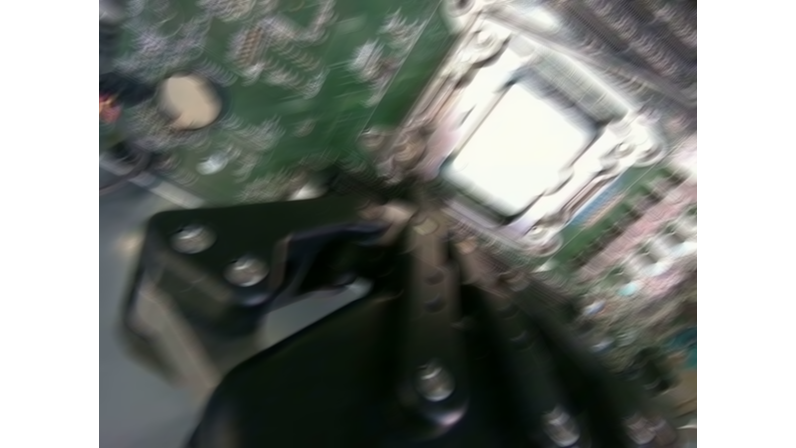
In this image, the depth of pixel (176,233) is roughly 0.072 meters.
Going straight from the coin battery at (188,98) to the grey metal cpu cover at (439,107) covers 0.092 meters.
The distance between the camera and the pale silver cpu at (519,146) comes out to 0.138 meters.
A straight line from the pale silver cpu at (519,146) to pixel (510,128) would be 0.008 meters long.
